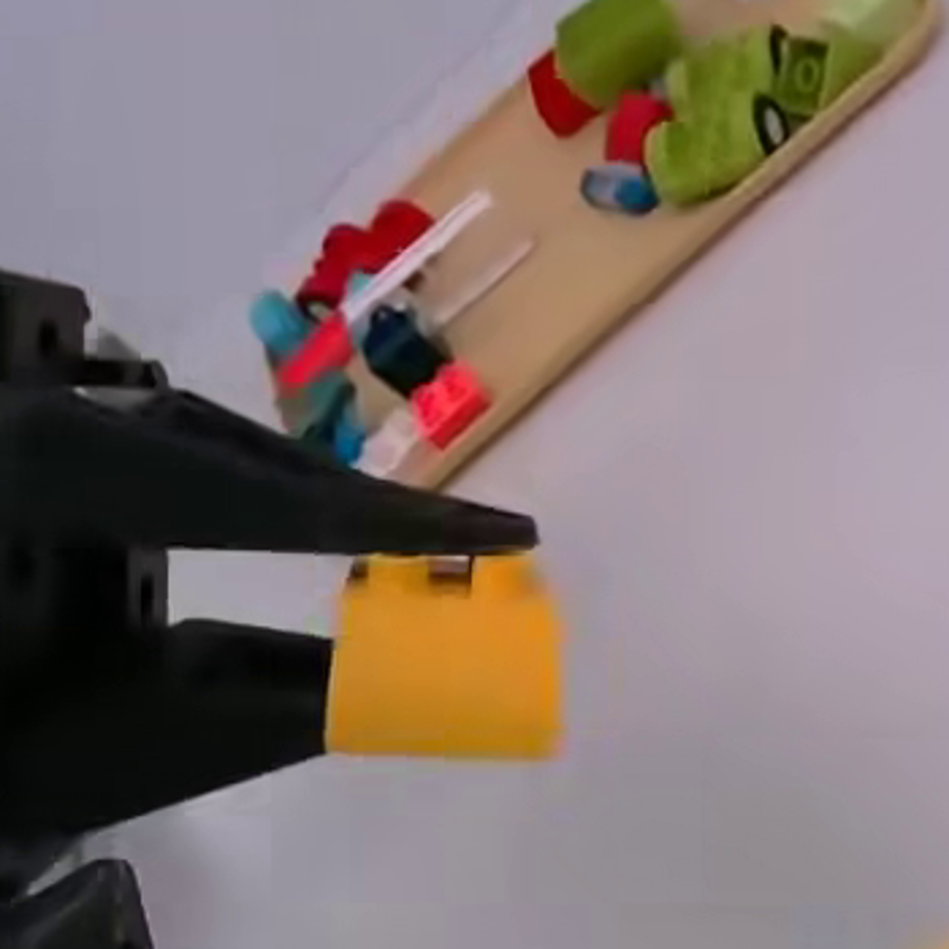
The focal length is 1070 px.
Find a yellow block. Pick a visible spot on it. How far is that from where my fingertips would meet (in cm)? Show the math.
Where the fingertips would meet: pixel (629, 915), depth ≈ 9.5 cm
Yellow block: pixel (446, 649), depth ≈ 14.7 cm
Forward = object depth − fingertip depth = 14.7 − 9.5 = 5.2 cm
Right of the fingertips ≈ -2.5 cm
Down from the fingertips ≈ -1.8 cm
Distance = √(forward² + right² + down²) = √(5.2² + (-2.5)² + (-1.8)²) = 6.0 cm
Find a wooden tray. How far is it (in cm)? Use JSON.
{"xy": [597, 267], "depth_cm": 51.2}
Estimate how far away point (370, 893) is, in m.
0.384
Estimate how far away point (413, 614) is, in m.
0.149
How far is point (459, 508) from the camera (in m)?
0.167
